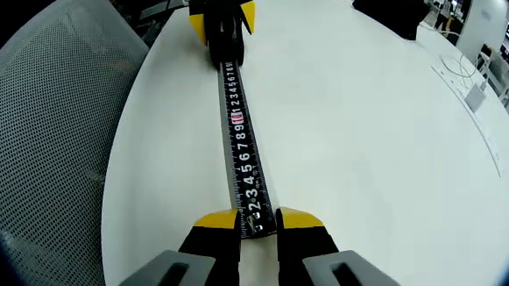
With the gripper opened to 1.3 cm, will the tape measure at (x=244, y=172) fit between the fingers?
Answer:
no
